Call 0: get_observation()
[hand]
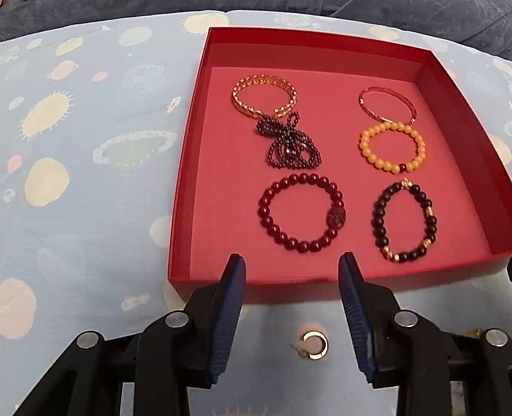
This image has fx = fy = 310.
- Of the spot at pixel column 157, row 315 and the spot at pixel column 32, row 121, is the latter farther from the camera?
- yes
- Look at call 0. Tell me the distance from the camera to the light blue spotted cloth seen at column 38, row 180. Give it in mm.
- 216 mm
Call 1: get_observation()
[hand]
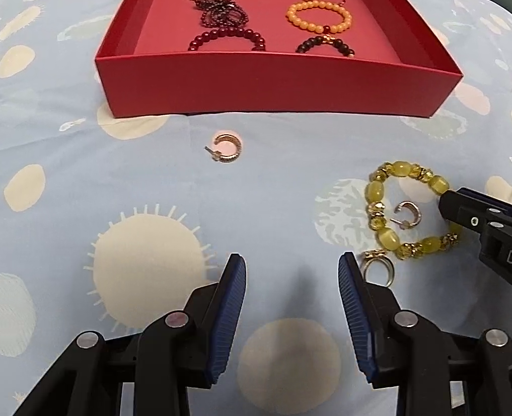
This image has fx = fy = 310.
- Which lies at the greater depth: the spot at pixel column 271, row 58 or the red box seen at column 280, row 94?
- the red box seen at column 280, row 94
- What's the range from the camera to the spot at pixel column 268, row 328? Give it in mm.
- 142 mm
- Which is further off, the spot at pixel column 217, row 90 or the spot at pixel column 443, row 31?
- the spot at pixel column 443, row 31
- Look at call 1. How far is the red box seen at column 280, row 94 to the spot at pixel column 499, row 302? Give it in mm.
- 200 mm
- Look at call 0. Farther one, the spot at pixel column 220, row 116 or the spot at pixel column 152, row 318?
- the spot at pixel column 220, row 116
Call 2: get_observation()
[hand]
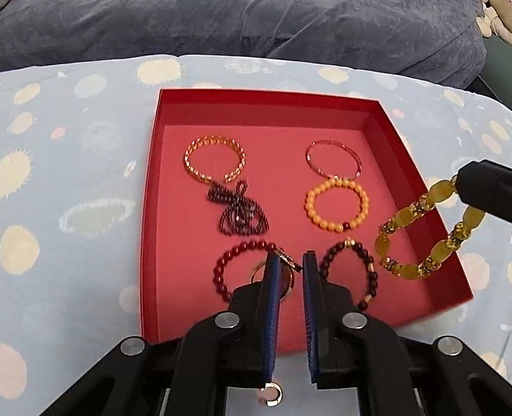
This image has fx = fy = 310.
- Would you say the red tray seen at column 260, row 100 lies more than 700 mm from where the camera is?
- no
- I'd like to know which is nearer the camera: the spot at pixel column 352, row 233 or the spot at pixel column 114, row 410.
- the spot at pixel column 114, row 410
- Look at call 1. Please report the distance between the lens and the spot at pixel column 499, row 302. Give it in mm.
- 150 mm
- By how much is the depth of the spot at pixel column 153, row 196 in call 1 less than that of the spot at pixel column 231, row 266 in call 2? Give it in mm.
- 76 mm
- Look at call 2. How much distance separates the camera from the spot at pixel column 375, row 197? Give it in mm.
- 301 mm
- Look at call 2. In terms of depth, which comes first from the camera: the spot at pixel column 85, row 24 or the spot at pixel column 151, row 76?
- the spot at pixel column 151, row 76
